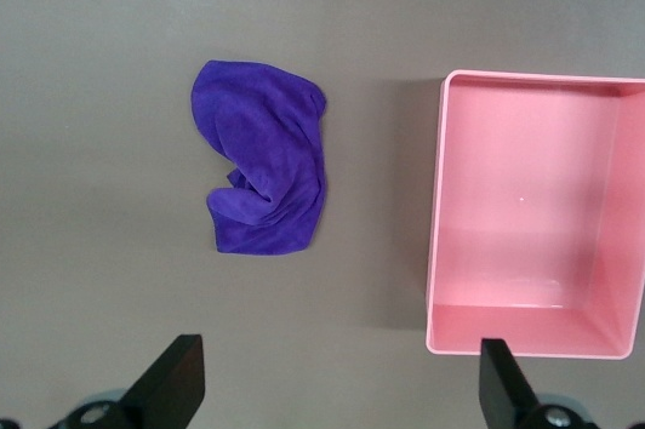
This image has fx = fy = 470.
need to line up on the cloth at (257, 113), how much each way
Left by 12.7 cm / up by 8.8 cm
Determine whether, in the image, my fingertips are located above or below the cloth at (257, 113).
Below
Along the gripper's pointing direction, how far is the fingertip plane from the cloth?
40.3 cm
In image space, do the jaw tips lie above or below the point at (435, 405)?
Above
